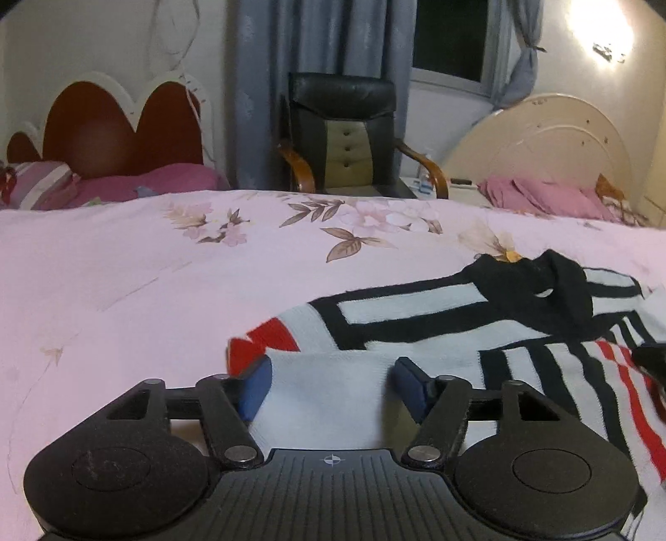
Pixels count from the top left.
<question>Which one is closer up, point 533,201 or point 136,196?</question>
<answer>Point 136,196.</answer>
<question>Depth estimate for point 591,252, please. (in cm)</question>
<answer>31.1cm.</answer>
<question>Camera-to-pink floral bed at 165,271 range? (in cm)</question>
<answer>21.7cm.</answer>
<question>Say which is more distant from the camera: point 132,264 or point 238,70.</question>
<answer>Point 238,70.</answer>
